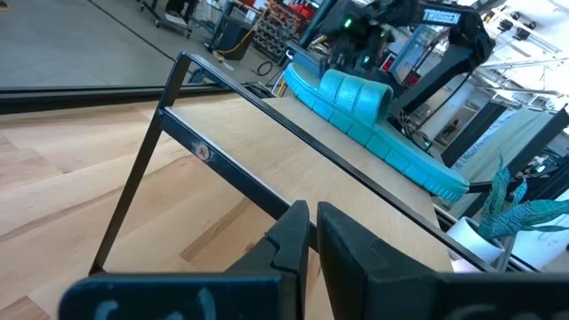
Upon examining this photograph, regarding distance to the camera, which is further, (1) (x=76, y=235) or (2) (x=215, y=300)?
(1) (x=76, y=235)

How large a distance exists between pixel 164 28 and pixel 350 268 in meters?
4.152

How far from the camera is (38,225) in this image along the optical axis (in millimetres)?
252

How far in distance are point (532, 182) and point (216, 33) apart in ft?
11.680

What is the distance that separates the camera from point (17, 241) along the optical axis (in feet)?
0.766

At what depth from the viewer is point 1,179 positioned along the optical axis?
0.879 ft

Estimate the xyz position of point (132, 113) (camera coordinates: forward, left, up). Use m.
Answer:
(0.472, 0.255, 0.082)

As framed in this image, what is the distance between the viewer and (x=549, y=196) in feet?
2.096

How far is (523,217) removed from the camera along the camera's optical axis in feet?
1.874

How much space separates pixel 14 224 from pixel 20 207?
0.020 meters

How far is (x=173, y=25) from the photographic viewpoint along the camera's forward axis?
3.490m

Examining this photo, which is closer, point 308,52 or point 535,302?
point 535,302

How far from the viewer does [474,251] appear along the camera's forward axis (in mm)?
611

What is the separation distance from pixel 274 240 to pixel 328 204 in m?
0.035

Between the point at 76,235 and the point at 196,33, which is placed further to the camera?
the point at 196,33

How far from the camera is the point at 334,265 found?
0.079 m

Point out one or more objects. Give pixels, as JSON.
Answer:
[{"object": "teal slide", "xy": [373, 116]}]

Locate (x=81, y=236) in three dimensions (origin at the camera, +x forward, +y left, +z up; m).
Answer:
(0.263, 0.190, -0.068)
